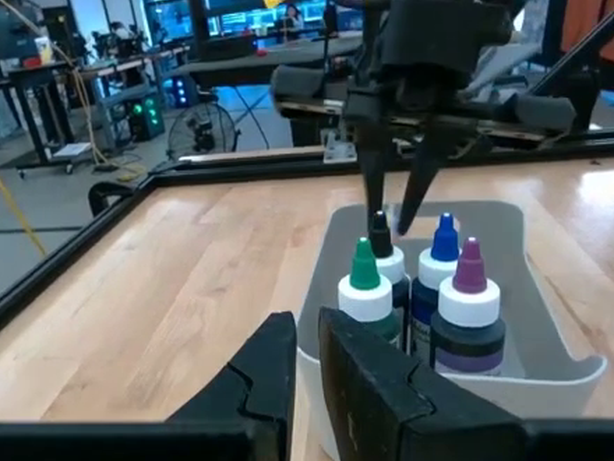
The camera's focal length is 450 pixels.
How far is point (78, 130) from where the picture was taken? The camera is 403.4 cm from point (78, 130).
Work out how far point (529, 277) is from the camera's viewpoint. About 31.3 cm from the camera.
camera to point (369, 412) distance pls It's 7.2 cm away.
